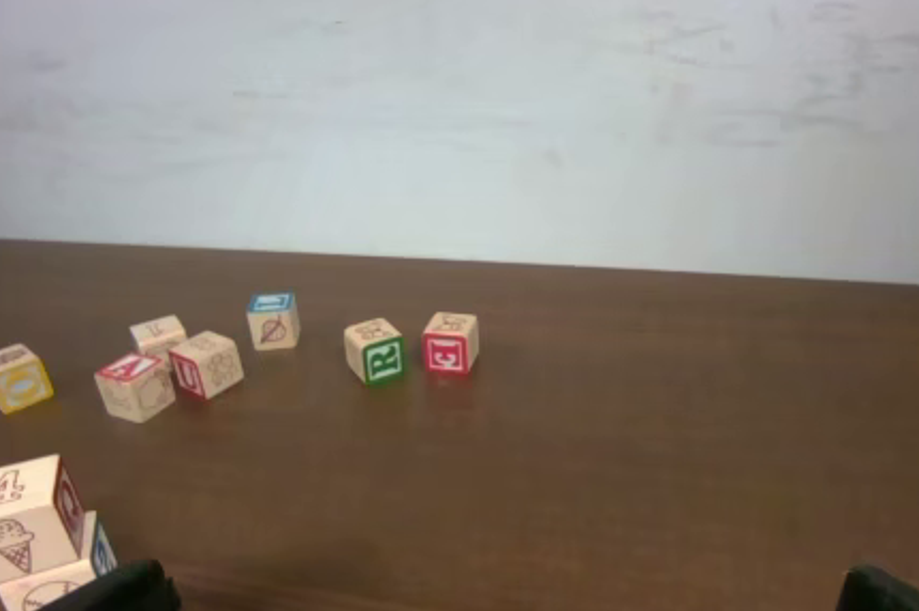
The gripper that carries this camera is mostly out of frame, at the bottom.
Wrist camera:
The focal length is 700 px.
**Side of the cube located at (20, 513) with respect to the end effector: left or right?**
It's left for the cube located at (20, 513).

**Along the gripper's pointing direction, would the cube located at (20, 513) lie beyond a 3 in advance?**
Yes.

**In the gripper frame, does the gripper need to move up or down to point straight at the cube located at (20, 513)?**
Move down.

